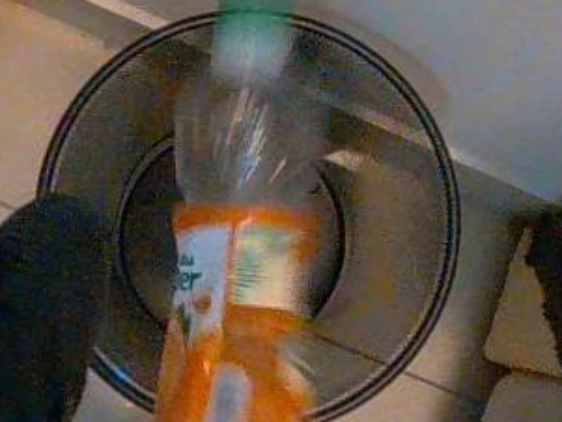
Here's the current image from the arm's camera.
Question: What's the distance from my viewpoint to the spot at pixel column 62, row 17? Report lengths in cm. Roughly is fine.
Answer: 62

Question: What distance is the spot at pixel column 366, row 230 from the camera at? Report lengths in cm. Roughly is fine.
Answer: 64

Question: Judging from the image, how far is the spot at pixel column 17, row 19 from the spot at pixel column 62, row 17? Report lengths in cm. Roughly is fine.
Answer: 5

